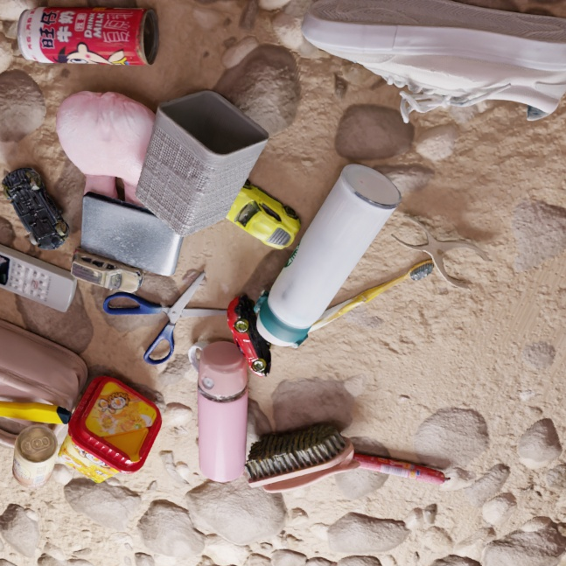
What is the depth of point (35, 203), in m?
0.938
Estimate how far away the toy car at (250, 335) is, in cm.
97.1
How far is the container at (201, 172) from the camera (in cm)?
82.3
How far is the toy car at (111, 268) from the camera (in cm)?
98.0
